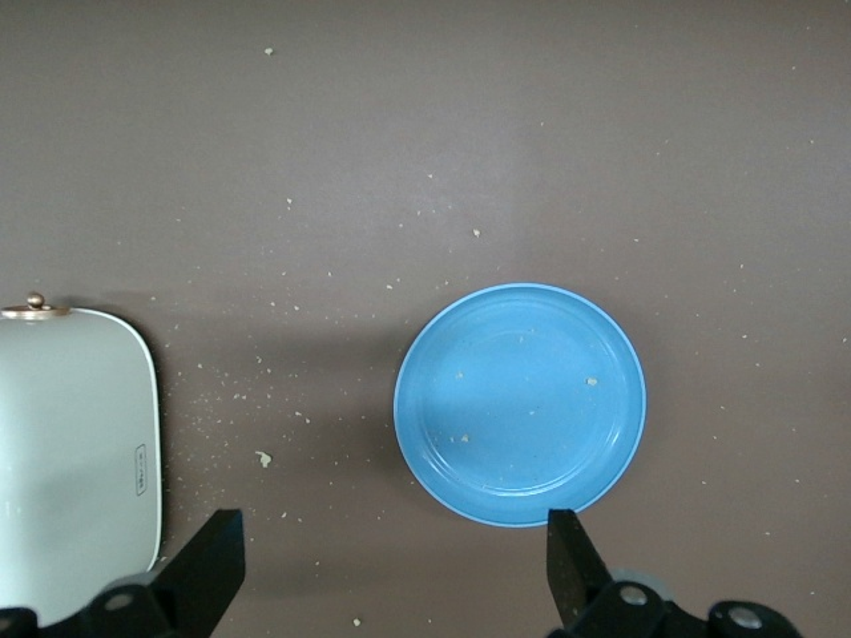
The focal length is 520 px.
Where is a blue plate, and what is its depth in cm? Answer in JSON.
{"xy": [521, 399], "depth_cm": 42.3}
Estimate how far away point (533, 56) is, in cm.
39.5
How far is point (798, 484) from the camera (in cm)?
44.7
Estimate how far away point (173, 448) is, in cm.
42.4
